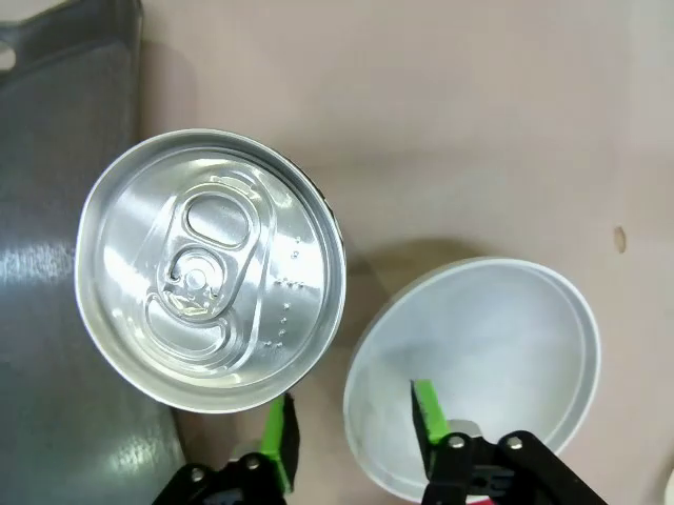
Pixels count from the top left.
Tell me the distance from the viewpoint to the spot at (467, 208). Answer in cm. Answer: 18.0 centimeters
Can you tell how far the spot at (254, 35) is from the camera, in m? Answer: 0.156 meters
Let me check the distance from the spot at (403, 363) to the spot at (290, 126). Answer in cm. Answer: 12.6 centimeters
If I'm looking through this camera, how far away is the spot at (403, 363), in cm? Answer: 18.2 centimeters
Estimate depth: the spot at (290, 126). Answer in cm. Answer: 16.6 centimeters
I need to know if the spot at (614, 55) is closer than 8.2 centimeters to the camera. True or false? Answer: false
